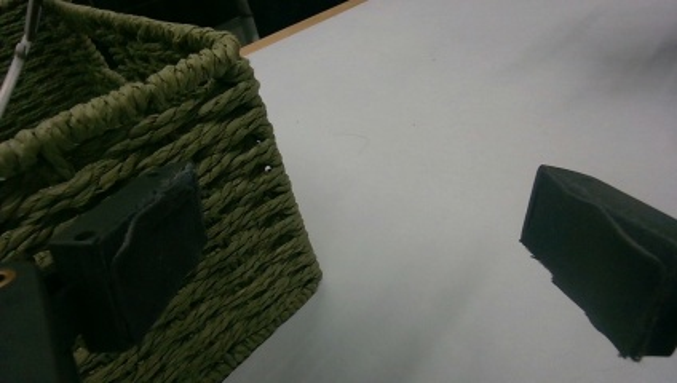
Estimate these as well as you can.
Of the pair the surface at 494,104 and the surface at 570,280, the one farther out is the surface at 494,104.
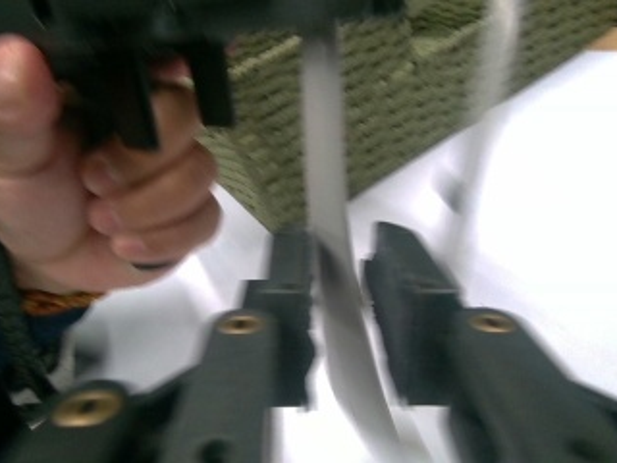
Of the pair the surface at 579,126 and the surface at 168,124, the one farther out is the surface at 579,126.
